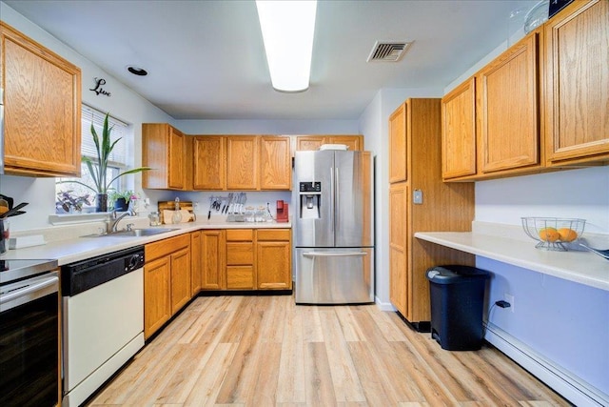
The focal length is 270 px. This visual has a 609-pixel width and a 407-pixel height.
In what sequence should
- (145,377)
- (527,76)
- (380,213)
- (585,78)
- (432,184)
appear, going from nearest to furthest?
(585,78)
(527,76)
(145,377)
(432,184)
(380,213)

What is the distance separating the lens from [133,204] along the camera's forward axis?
2979 millimetres

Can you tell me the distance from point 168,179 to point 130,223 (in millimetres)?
701

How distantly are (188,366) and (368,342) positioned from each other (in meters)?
1.43

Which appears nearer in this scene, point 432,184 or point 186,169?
point 432,184

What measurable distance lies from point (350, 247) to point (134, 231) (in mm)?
2309

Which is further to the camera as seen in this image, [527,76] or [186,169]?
[186,169]

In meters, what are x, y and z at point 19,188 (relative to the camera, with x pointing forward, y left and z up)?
(1.86, 1.99, 0.11)

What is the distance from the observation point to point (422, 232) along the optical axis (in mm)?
2434

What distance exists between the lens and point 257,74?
8.76 feet

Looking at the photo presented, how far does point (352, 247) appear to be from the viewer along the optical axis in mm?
3156

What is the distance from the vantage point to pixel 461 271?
2227 millimetres

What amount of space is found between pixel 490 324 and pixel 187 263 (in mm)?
3030

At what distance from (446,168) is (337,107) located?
183 centimetres

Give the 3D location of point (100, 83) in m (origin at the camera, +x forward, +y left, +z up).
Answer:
(2.55, 1.96, 1.15)

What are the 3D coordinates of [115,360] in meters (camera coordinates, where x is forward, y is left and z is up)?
(1.81, 1.28, -1.07)

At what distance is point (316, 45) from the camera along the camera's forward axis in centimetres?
218

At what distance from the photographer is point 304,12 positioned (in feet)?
5.11

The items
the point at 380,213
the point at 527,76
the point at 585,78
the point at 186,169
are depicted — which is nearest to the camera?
the point at 585,78

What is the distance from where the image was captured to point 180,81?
111 inches

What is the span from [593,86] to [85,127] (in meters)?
3.60

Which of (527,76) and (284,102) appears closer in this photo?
(527,76)

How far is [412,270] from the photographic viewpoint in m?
2.45
